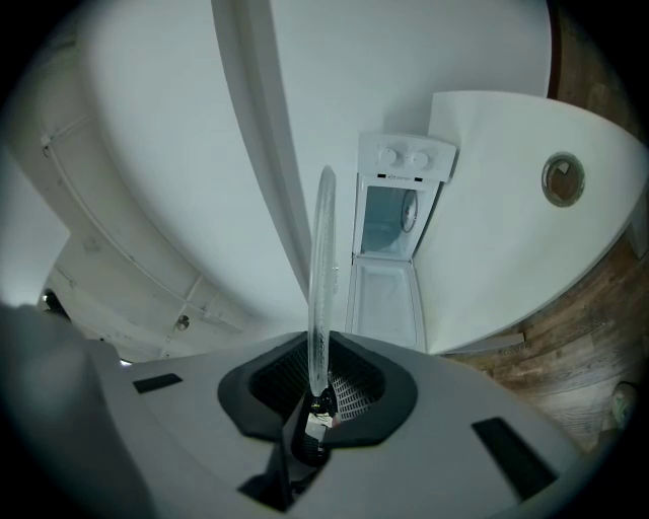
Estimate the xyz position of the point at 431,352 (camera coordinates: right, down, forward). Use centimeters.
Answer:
(30.1, 27.1, 34.3)

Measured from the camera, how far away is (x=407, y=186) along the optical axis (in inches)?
14.82

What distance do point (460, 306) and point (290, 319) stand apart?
2773mm

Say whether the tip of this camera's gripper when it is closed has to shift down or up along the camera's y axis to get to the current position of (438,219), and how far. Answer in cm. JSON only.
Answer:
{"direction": "up", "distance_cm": 17.0}

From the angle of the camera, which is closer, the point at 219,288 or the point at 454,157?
the point at 454,157

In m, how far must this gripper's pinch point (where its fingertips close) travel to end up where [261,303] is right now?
2.45

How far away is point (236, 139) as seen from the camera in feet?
1.64

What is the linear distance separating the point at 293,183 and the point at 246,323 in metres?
3.33

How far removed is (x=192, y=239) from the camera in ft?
3.93

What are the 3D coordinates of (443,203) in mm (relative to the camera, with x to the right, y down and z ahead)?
(349, -160, 374)

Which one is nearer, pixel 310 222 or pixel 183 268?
pixel 310 222

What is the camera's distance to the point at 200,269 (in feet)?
5.71

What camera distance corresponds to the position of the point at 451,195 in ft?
1.08

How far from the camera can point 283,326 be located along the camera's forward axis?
295.5cm

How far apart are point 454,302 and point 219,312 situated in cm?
304.2

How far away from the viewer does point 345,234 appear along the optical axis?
3.371 feet

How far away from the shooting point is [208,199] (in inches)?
30.93

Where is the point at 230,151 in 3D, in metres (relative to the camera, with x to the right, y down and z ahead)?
(-0.427, -0.477, 0.545)

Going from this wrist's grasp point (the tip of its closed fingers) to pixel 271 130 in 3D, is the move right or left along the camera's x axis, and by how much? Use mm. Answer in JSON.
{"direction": "left", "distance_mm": 248}

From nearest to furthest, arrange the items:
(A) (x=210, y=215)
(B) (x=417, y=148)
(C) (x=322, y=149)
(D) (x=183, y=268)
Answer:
1. (B) (x=417, y=148)
2. (C) (x=322, y=149)
3. (A) (x=210, y=215)
4. (D) (x=183, y=268)

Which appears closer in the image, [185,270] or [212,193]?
[212,193]

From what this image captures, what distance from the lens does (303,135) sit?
0.59 metres

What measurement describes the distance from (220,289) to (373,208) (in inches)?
101.39

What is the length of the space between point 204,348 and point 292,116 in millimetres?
3441

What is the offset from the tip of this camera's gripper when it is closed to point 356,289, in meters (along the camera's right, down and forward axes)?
(0.115, 0.059, 0.416)

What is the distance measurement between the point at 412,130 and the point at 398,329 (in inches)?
30.28

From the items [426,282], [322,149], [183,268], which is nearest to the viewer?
[426,282]
